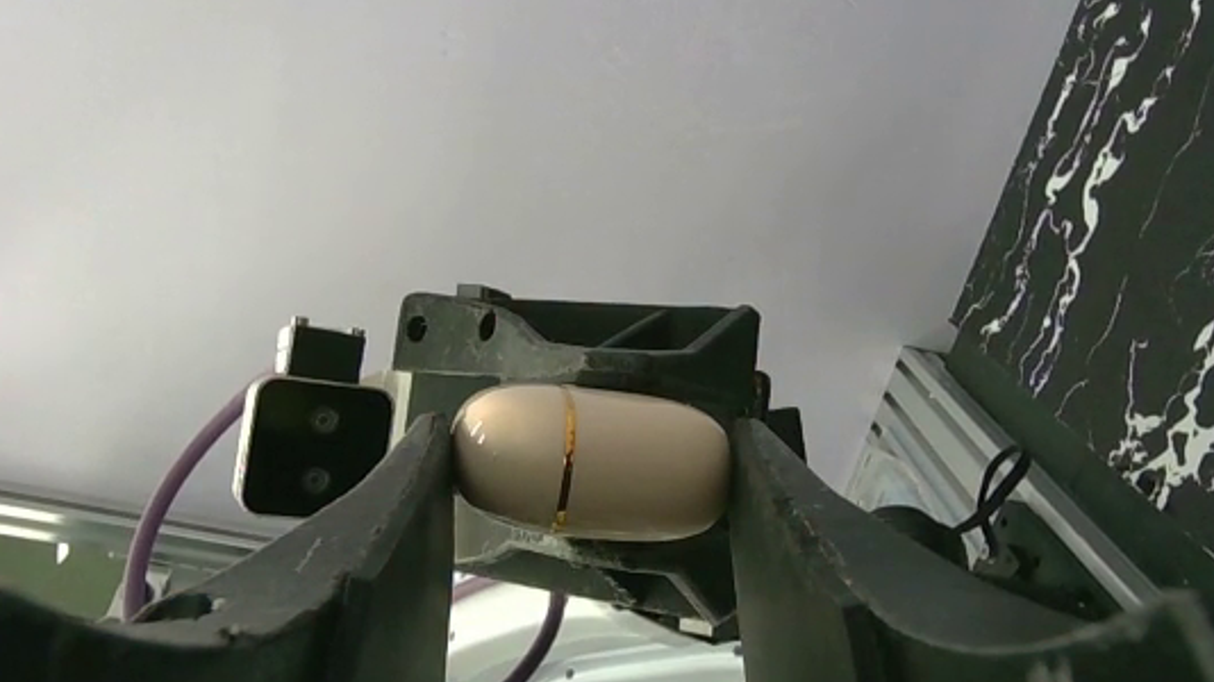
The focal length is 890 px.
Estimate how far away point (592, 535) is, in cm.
13.5
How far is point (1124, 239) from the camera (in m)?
0.50
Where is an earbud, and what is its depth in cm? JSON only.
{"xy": [553, 458], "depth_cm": 12.8}
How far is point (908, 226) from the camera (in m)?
0.69
